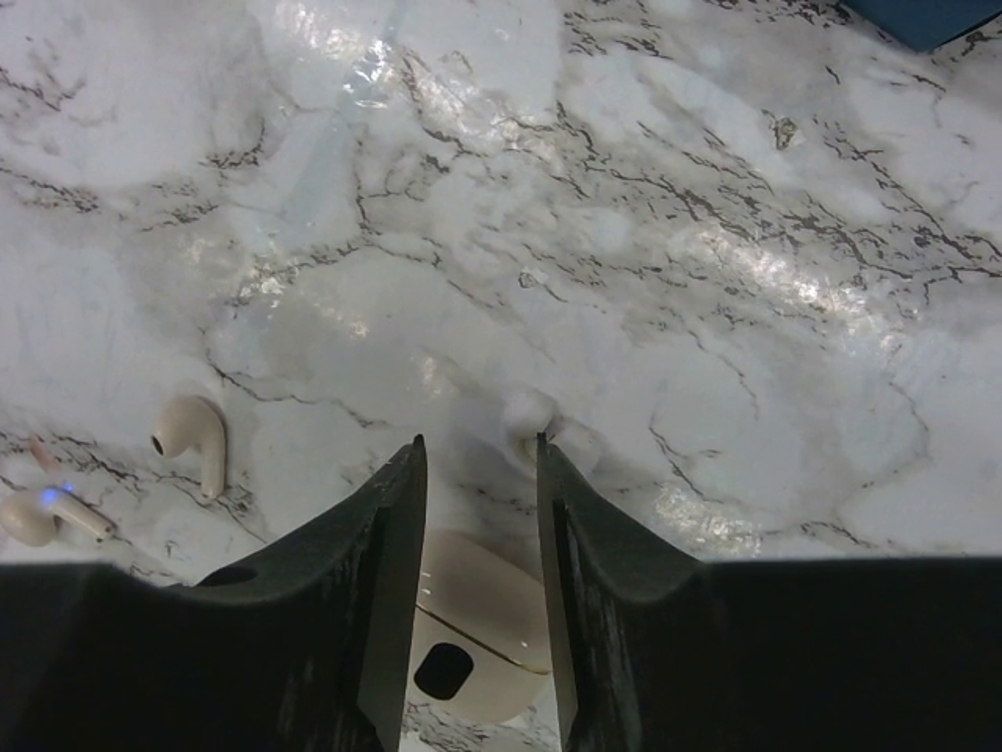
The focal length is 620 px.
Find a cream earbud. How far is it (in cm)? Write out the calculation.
Location: (190, 422)
Opposite edges: (163, 409), (225, 466)
Size in the image = √((225 − 163)² + (466 − 409)²) = 84 px
Real size ≈ 2.4 cm
Depth = focal length × real size / size in the image = 620 × 2.4 / 84 = 17.7 cm
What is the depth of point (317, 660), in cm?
6.7
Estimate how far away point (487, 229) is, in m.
0.158
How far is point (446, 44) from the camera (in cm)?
15.0
